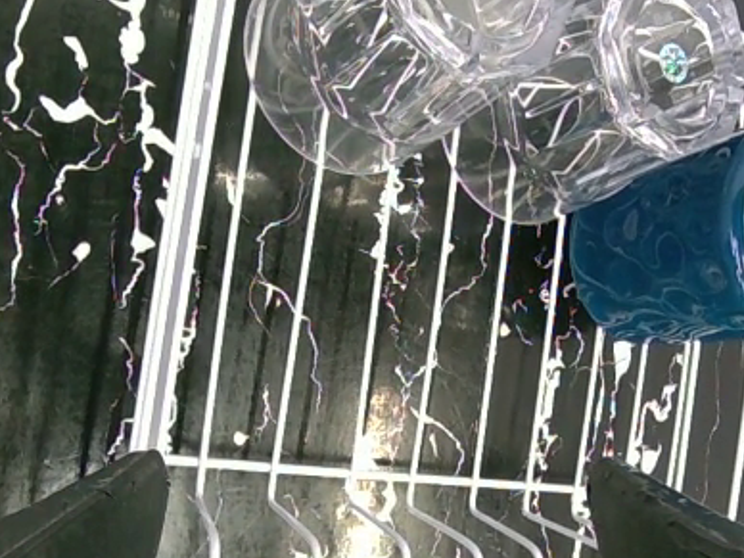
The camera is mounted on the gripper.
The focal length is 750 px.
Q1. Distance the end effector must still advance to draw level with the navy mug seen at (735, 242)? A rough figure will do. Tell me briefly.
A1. Still 13 cm.

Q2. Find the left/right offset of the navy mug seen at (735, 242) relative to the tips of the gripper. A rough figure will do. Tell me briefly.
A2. I'd say 13 cm right.

